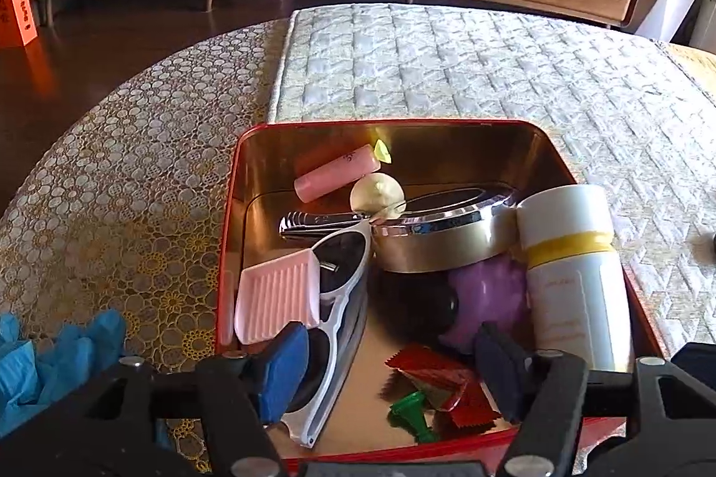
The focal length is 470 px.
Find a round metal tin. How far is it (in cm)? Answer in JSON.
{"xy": [438, 232], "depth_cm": 21.0}
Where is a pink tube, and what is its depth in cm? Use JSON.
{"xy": [335, 173], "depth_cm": 27.5}
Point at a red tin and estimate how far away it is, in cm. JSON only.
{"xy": [398, 129], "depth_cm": 26.8}
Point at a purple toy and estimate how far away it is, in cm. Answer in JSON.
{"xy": [489, 296], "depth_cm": 20.1}
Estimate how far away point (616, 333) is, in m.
0.178
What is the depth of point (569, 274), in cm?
18.8
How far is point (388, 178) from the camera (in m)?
0.274
